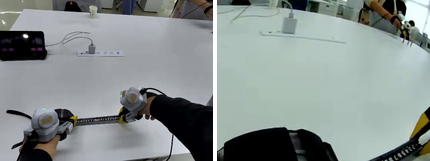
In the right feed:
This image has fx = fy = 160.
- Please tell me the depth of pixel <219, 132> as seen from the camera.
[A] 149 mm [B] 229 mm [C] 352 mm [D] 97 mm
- [A]
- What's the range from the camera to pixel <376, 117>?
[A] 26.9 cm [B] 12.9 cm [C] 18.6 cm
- [A]
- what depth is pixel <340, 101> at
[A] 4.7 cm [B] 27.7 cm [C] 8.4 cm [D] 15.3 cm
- [B]
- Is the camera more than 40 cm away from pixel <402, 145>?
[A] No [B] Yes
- [A]
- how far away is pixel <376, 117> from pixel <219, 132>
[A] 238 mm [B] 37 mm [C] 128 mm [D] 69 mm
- [A]
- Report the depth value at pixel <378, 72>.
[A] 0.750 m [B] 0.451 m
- [B]
